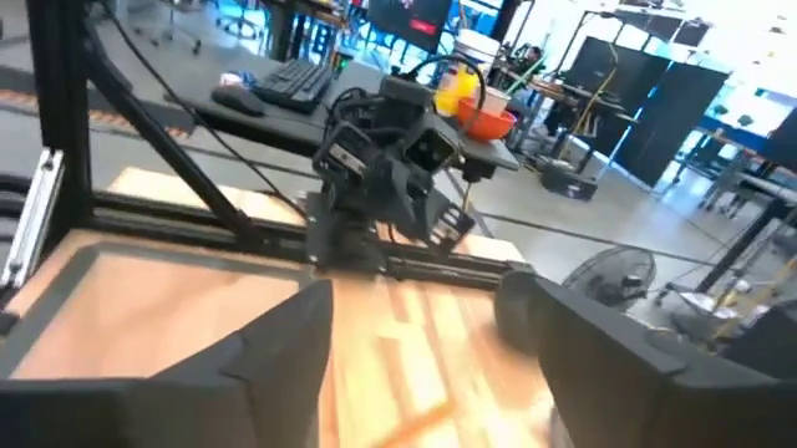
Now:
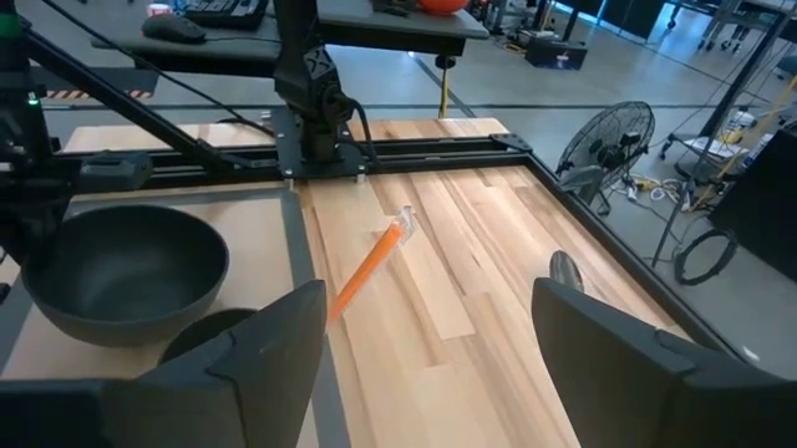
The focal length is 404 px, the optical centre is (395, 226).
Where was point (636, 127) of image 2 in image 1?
[638, 272]
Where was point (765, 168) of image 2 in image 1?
[760, 339]
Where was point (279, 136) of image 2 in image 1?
[311, 219]
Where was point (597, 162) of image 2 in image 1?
[596, 296]
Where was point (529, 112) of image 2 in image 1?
[536, 232]
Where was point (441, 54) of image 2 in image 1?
[470, 172]
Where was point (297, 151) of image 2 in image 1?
[325, 238]
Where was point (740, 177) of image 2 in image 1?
[734, 342]
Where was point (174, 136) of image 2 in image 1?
[215, 198]
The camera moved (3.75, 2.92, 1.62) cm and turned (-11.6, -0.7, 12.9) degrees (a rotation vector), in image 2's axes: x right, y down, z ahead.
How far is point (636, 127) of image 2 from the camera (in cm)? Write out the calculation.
In image 1: (638, 272)
Lens distortion: small
Corrected for the turn = (638, 272) rotated by (11.6, 0.7, -12.9) degrees = (642, 133)
Disparity in x = 642 - 636 = 6 px, too small to triangulate
Depth by eye ≈ 188.7 cm
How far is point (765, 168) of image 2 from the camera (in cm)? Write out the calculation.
In image 1: (760, 339)
Lens distortion: small
Corrected for the turn = (760, 339) rotated by (11.6, 0.7, -12.9) degrees = (770, 172)
Disparity in x = 770 - 765 = 5 px, too small to triangulate
Depth by eye ≈ 203.0 cm
